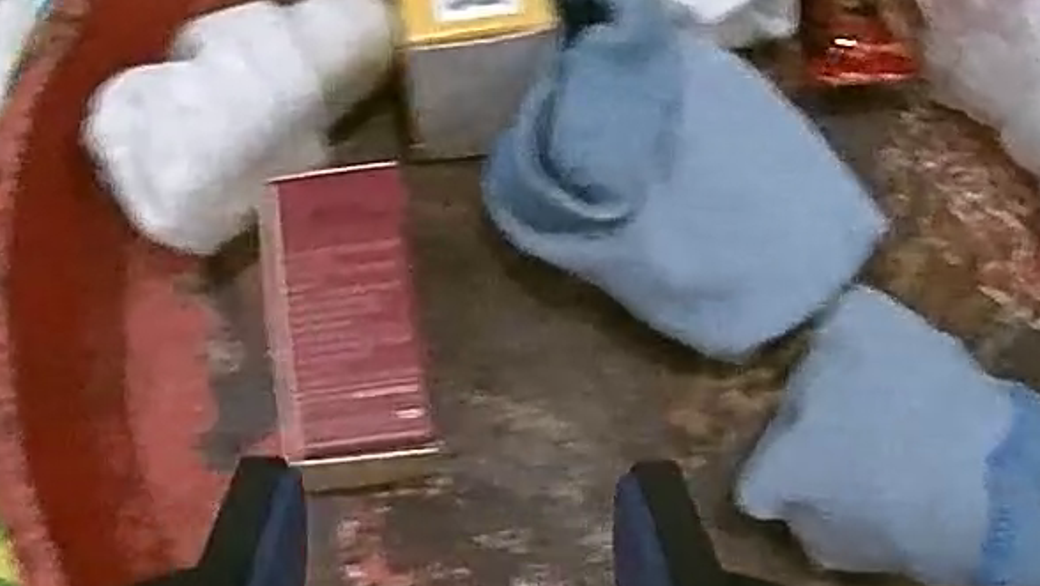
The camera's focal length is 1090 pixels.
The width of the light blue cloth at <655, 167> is 3.0 in.
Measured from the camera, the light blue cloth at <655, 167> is 8.3 in away.
